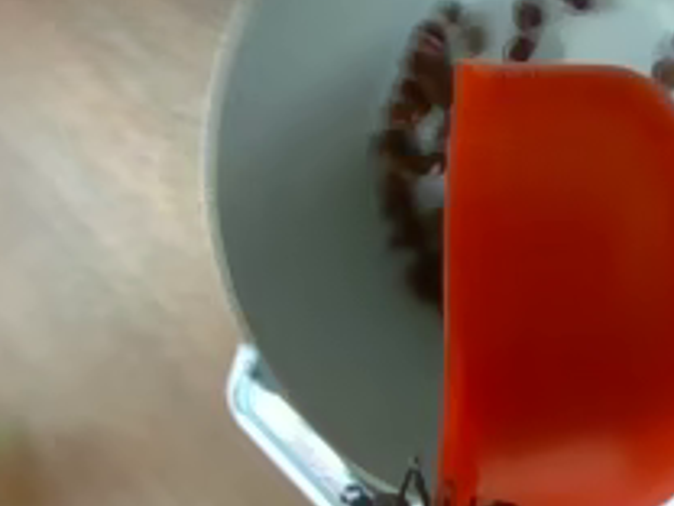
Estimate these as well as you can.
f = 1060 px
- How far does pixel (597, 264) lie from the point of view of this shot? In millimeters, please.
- 115 mm
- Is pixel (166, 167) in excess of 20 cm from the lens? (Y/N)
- Y
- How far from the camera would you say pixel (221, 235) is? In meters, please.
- 0.233 m
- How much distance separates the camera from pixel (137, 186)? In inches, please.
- 15.1 in
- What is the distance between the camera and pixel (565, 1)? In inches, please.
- 8.4 in
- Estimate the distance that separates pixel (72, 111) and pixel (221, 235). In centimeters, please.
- 19.1 cm
